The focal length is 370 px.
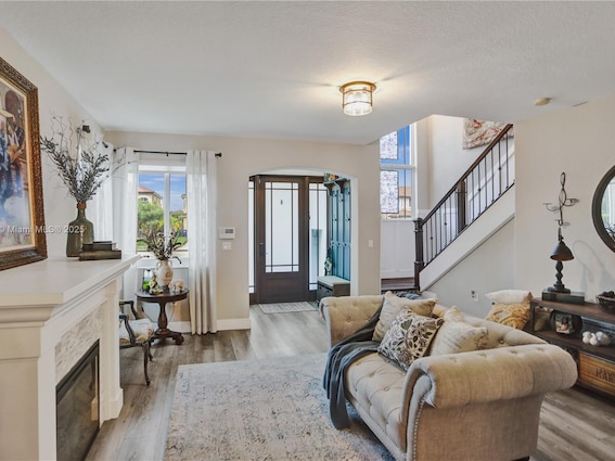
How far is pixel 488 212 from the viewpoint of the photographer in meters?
5.04

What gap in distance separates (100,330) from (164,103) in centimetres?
213

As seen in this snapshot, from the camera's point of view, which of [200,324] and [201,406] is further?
[200,324]

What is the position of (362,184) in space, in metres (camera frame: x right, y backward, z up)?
(0.80, -5.39, 0.67)

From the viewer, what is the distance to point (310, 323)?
5.32 meters

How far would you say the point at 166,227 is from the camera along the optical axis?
16.0 ft

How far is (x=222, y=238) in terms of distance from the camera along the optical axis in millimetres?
4848

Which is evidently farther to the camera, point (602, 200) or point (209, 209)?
point (209, 209)

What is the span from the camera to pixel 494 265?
5.04m

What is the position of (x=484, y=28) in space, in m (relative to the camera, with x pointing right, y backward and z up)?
(1.03, -2.19, 1.18)

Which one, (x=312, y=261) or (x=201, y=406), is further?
(x=312, y=261)

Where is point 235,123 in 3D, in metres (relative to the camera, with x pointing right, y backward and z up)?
(-0.82, -4.15, 1.23)

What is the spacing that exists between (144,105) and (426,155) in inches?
242

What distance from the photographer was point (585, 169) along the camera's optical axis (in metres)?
3.55

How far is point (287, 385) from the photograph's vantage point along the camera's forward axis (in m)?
3.21

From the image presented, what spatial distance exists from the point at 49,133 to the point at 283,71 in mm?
1832

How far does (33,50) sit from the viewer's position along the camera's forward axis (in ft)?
7.72

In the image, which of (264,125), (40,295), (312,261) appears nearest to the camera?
(40,295)

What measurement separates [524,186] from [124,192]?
15.2ft

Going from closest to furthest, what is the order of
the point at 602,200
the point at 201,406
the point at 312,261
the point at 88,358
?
1. the point at 88,358
2. the point at 201,406
3. the point at 602,200
4. the point at 312,261

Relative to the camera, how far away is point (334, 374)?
2.69m

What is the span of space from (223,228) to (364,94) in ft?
8.80

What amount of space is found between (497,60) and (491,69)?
170mm
